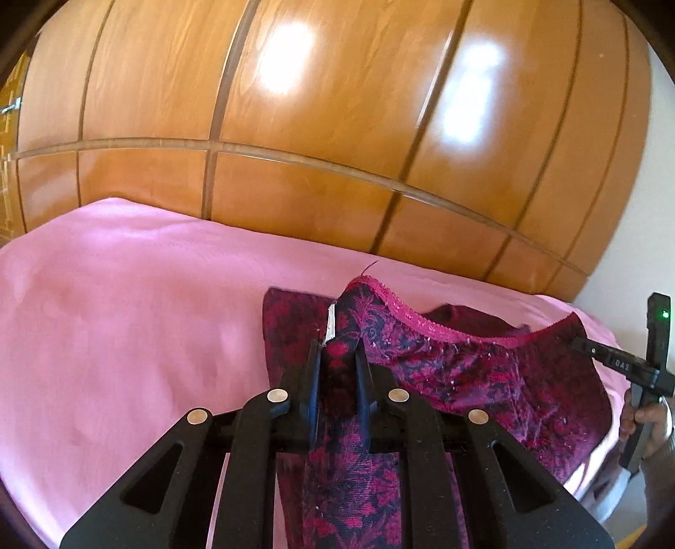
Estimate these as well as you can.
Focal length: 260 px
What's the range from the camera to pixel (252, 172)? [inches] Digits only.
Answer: 18
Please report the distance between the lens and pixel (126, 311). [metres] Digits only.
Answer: 0.23
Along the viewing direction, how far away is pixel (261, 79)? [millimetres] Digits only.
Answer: 354
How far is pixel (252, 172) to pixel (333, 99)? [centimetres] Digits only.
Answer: 21
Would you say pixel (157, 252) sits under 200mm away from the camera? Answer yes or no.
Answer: No.
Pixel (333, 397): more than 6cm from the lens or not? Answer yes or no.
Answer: Yes.
